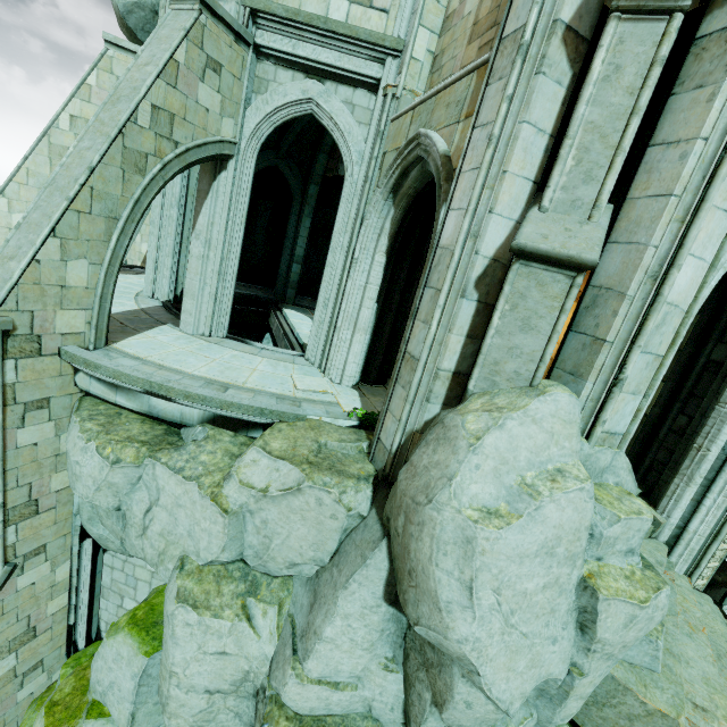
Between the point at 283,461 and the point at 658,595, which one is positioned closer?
the point at 658,595

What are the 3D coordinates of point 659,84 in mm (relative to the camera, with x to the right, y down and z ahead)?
(3323, -3132, 4082)

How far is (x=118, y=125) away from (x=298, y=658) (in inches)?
333

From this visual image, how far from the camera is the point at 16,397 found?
6.06m

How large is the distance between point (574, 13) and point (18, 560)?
1200 centimetres

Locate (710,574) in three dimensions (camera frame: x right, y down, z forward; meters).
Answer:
(6.12, 3.71, 6.41)

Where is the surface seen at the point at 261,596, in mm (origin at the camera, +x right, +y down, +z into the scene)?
(-1493, 3429, 5340)

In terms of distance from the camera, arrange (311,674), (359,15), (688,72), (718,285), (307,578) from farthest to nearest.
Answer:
1. (359,15)
2. (718,285)
3. (307,578)
4. (311,674)
5. (688,72)

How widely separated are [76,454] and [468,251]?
654cm

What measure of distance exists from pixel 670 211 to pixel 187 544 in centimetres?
723

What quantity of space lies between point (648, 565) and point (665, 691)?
1315mm

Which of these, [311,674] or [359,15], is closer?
[311,674]

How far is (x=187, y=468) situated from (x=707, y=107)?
741cm

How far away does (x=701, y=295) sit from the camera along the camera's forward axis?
12.3 feet

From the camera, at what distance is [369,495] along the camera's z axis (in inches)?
201

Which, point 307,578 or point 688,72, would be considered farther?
point 307,578

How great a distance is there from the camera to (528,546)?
3.28 m

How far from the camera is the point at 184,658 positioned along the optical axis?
197 inches

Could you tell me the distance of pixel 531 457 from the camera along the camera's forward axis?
359cm

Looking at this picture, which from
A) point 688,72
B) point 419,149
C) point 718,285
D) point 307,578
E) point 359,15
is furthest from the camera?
point 359,15

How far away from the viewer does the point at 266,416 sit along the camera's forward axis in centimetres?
623

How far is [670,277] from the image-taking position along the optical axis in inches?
139

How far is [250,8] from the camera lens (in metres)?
7.26
